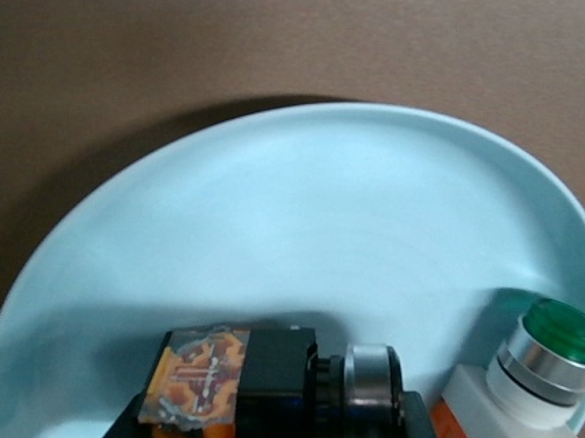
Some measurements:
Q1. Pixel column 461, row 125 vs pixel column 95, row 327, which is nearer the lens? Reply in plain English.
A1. Of pixel column 95, row 327 and pixel column 461, row 125, the one nearer the lens is pixel column 461, row 125.

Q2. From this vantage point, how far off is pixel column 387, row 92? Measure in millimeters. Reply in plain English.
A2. The distance between the lens and pixel column 387, row 92 is 139 mm.

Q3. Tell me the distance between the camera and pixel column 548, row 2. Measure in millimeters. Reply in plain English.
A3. From the viewpoint of this photo, pixel column 548, row 2 is 134 mm away.

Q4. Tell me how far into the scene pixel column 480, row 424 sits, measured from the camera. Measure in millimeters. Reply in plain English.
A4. The depth at pixel column 480, row 424 is 165 mm.

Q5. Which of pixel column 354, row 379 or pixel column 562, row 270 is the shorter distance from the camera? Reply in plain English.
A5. Of pixel column 562, row 270 and pixel column 354, row 379, the one nearer the lens is pixel column 354, row 379.

